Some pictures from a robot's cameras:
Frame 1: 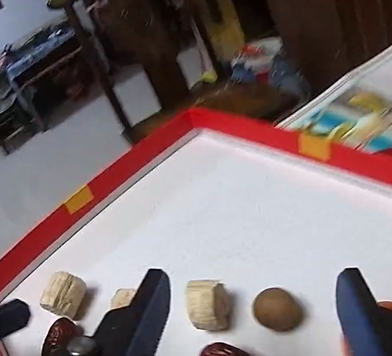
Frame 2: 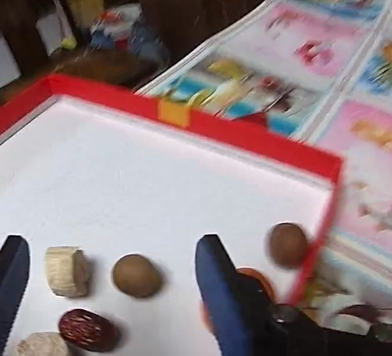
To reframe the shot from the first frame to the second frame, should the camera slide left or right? Right.
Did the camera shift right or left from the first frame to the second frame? Right.
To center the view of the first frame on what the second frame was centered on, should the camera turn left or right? Right.
